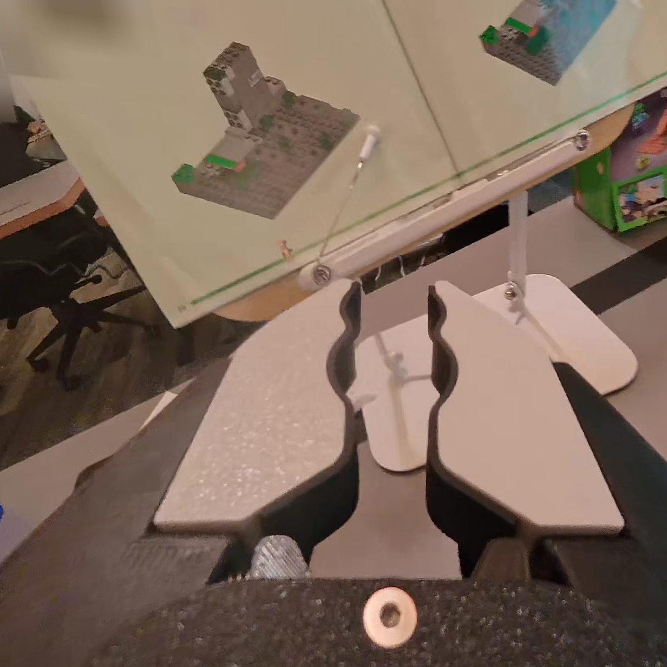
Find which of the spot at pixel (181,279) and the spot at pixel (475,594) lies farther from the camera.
spot at pixel (181,279)
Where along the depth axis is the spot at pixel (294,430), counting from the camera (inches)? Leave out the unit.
3.1
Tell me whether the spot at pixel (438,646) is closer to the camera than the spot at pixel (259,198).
yes
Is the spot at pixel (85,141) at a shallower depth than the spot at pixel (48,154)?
yes
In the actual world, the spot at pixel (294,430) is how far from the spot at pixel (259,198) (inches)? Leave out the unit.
8.2
